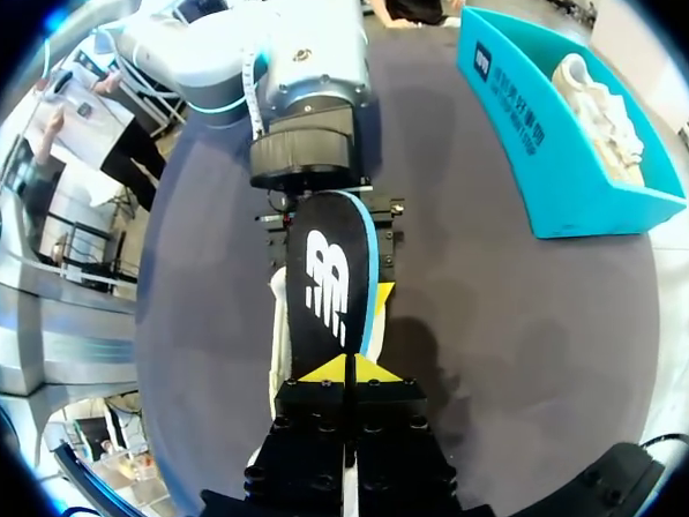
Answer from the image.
measured depth of the point at (179, 283): 315 mm.
depth of the point at (179, 137): 440 mm.
camera-to-point at (343, 118) distance: 160 mm.
camera distance difference the point at (523, 196) vs the point at (339, 277): 123 mm.
the point at (279, 287) z distance from camera: 156 mm.
